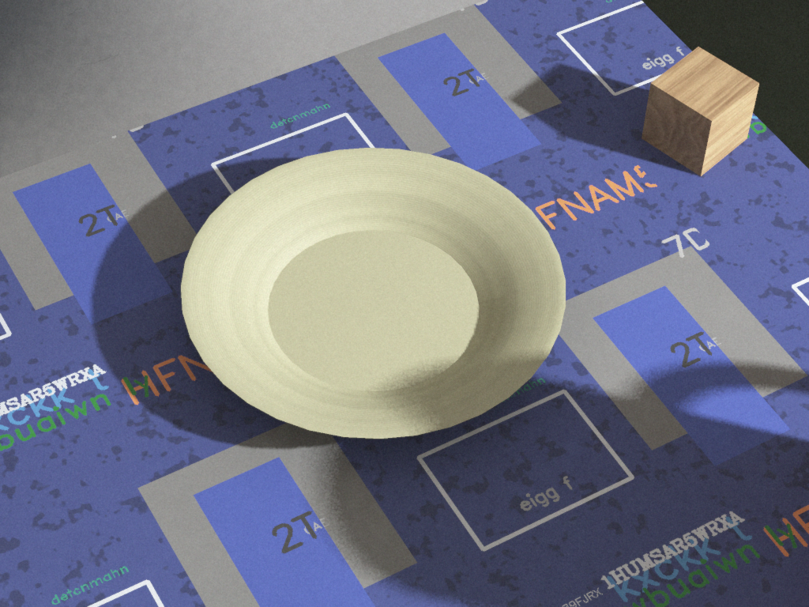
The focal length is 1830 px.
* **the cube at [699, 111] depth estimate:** 718 mm
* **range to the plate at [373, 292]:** 689 mm
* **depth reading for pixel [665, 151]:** 745 mm
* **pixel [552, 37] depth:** 791 mm
